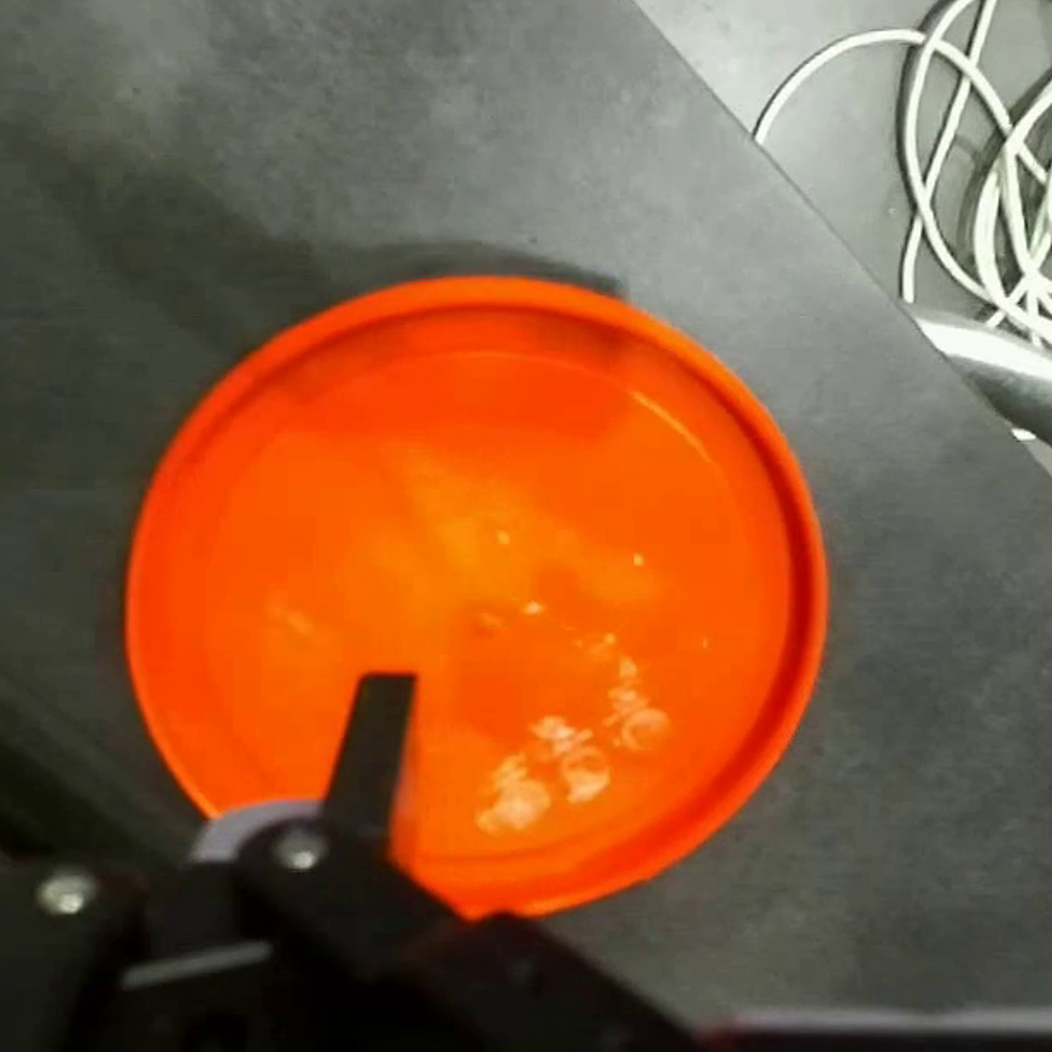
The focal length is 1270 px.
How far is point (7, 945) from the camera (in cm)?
9.8
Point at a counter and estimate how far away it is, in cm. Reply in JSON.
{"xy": [2, 361], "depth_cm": 25.8}
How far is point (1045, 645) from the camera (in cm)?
31.2
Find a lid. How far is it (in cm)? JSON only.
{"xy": [486, 484], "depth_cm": 27.7}
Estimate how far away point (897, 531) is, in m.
0.295
